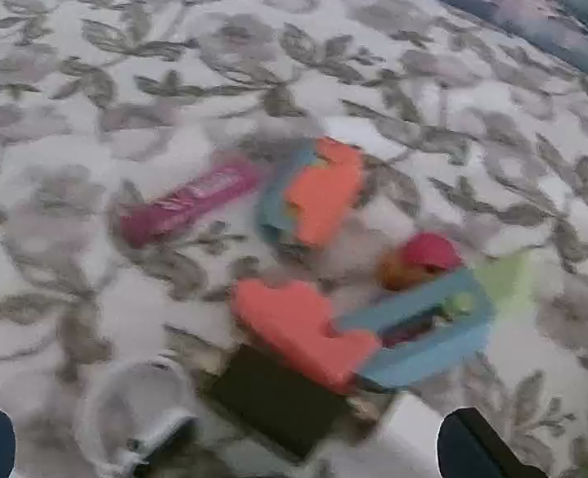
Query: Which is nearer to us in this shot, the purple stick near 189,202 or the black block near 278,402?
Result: The black block is in front.
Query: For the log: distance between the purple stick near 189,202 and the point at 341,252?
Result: It comes to 3.4 inches.
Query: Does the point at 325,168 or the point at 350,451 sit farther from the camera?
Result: The point at 325,168 is the more distant one.
